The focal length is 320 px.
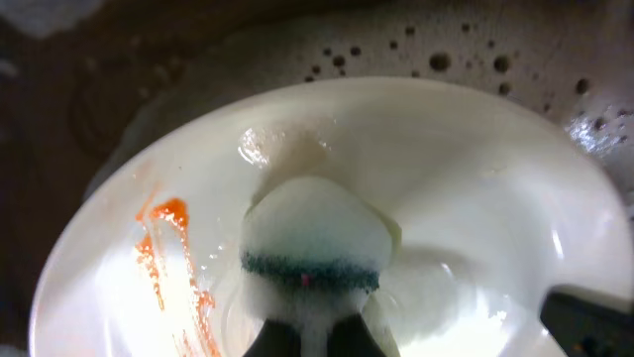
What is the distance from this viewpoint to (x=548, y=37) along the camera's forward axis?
3.57 inches

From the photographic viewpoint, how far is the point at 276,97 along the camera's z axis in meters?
0.087

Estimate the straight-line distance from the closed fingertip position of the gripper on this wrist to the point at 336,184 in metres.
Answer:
0.033

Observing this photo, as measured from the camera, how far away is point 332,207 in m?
0.096

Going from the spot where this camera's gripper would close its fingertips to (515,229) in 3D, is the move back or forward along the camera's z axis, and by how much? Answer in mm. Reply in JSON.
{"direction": "forward", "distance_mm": 18}

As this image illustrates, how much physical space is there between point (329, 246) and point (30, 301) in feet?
0.339

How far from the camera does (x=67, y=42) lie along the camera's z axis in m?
0.080

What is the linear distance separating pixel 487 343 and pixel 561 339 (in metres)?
0.026

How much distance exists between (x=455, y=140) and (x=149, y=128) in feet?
0.295

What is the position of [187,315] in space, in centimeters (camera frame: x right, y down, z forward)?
(-4.6, 4.8, 11.3)

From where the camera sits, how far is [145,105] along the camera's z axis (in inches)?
3.43

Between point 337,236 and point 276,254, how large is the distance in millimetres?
18

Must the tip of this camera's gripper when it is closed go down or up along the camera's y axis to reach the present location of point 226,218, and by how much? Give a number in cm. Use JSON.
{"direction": "up", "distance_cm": 2.1}

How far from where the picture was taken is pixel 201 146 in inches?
3.56

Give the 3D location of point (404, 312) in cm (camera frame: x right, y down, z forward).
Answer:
(3.3, 5.0, 12.1)

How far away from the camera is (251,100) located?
8.7cm

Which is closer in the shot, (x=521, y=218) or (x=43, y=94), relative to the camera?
(x=43, y=94)

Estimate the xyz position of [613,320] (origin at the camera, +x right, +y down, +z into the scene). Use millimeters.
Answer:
(98, 47, 106)

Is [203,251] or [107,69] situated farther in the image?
[203,251]

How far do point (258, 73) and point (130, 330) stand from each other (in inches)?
3.97

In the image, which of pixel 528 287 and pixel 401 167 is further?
pixel 528 287

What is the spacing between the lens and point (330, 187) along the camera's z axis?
99 mm

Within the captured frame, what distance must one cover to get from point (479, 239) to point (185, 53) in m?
0.111

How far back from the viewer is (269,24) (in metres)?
0.083

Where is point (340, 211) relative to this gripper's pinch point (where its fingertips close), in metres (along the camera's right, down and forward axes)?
(0.008, -0.024, 0.001)
